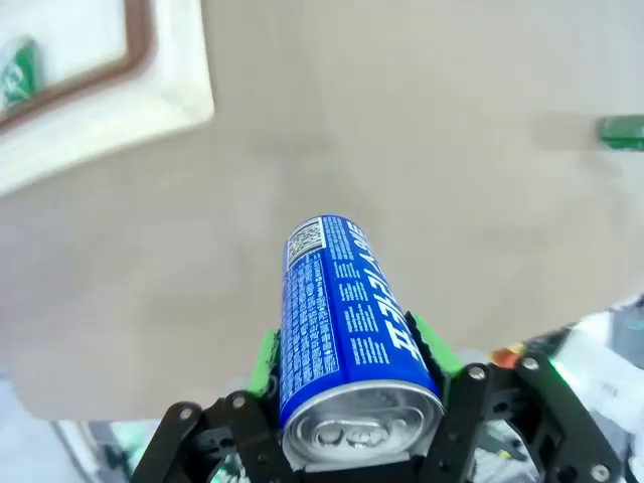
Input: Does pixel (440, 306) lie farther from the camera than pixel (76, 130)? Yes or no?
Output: yes
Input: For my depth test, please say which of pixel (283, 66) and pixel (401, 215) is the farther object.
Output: pixel (401, 215)
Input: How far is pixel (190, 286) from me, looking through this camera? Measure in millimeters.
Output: approx. 389 millimetres
